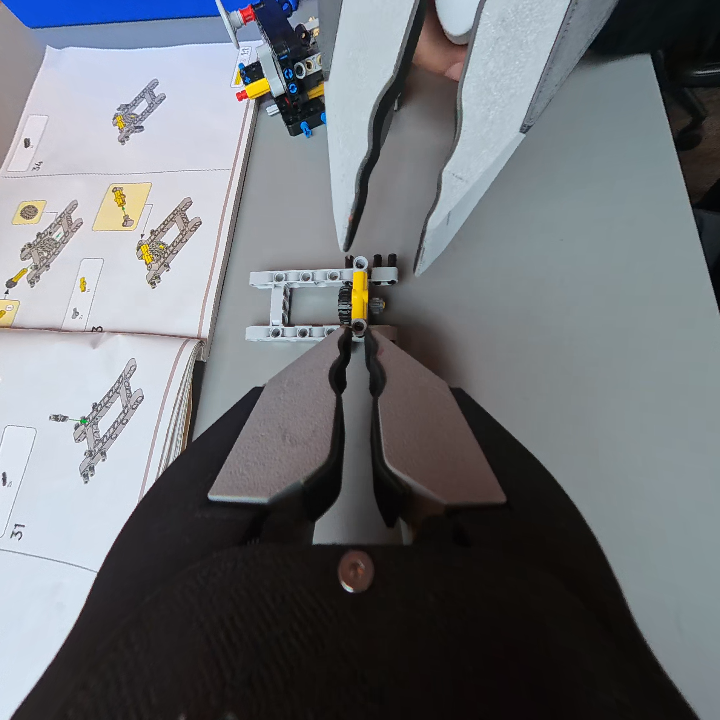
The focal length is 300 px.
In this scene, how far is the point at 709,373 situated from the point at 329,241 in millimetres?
217

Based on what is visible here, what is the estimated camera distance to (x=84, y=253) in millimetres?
203

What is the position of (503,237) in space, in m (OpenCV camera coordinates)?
(0.088, -0.075, 0.184)

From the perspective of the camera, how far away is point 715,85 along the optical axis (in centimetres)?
24.5

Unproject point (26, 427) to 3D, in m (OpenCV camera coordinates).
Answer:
(-0.182, 0.036, 0.166)

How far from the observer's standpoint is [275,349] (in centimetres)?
17.7

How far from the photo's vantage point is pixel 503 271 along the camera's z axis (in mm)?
178

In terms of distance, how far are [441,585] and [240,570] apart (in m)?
0.033

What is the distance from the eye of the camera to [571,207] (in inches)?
7.32

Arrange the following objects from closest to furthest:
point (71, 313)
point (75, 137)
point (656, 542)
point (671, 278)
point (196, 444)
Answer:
1. point (196, 444)
2. point (656, 542)
3. point (671, 278)
4. point (71, 313)
5. point (75, 137)

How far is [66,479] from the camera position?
160 mm

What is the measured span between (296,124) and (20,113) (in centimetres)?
24.6

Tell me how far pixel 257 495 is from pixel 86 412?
0.164 meters

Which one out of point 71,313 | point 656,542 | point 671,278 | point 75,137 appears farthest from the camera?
point 75,137

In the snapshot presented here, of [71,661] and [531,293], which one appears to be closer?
[71,661]

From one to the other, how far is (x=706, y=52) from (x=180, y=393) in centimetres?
43.3

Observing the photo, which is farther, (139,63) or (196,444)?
(139,63)

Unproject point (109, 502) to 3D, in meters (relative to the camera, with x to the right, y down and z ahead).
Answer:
(-0.127, 0.072, 0.154)

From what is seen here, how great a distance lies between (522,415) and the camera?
6.14 inches

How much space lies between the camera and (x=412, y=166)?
0.671 feet

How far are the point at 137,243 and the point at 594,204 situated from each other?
0.292 meters

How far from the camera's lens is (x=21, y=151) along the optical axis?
0.236 meters
